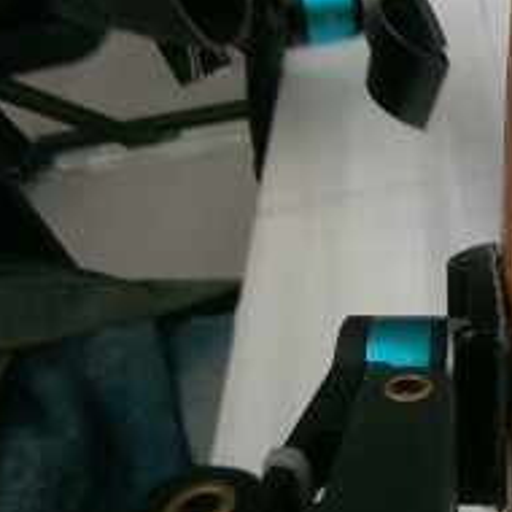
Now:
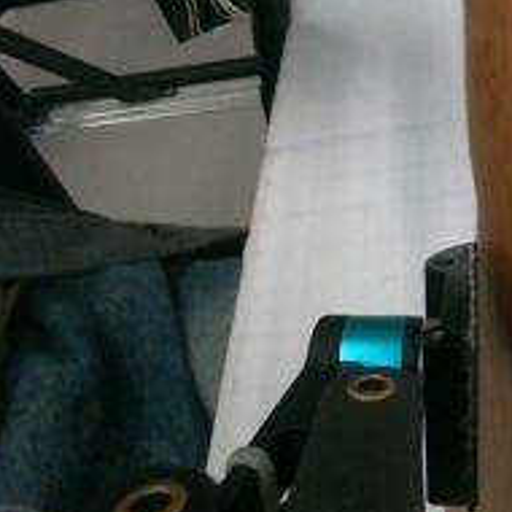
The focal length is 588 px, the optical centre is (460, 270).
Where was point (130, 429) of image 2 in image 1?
[121, 501]
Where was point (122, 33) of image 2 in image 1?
[126, 80]
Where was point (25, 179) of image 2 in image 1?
[22, 237]
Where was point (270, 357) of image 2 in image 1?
[260, 430]
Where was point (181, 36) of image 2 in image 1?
[183, 79]
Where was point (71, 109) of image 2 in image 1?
[76, 154]
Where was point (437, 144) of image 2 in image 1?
[428, 200]
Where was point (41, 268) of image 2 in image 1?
[32, 335]
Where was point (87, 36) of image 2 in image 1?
[92, 83]
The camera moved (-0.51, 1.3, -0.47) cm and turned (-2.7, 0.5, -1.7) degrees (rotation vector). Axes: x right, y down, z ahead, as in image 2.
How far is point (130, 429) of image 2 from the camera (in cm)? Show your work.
In image 1: (121, 501)
Lens distortion: small
Corrected for the turn = (121, 501) rotated by (2.7, -0.5, 1.7) degrees = (114, 461)
Shift in y = 461 - 429 = 32 px
Pixels from centre = 461 - 270 = 191 px
Depth = (focal length · move down - pixels from centre · move ahead) / shift = (588 · 1.3 - 191 · (-0.47)) / 32 = (764.4 - (-89.77)) / 32 = 854.17 / 32 = 26.7 cm
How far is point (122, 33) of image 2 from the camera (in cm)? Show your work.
In image 1: (126, 80)
Lens distortion: small
Corrected for the turn = (126, 80) rotated by (2.7, -0.5, 1.7) degrees = (120, 38)
Shift in y = 38 - 33 = 5 px, too small to triangulate
Depth ≈ 159.6 cm
